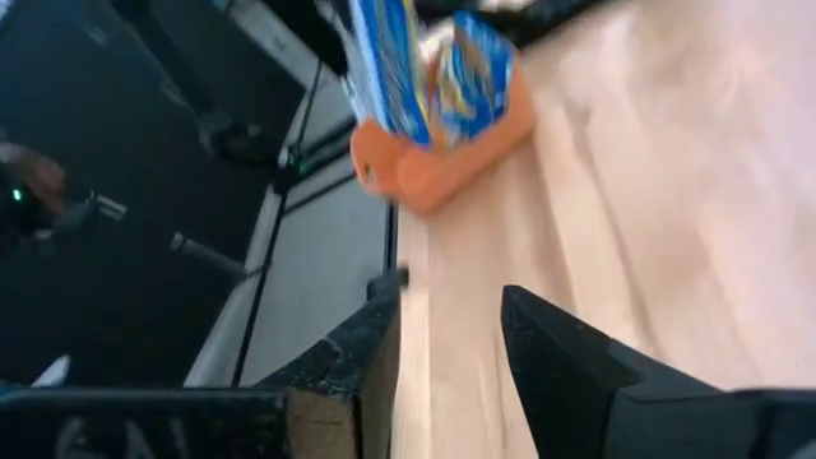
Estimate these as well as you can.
Q1. Would you say the packet at column 381, row 64 is left or right of the gripper?
Options: left | right
A1. left

Q2. In the gripper frame, how far must I translate up or down so I'm aligned with the packet at column 381, row 64?
Options: down 6.5 cm | up 6.5 cm
A2. up 6.5 cm

Q3. How far away along the pointing direction is the packet at column 381, row 64 from the gripper fingertips?
Options: 19.7 cm | 10.0 cm
A3. 19.7 cm

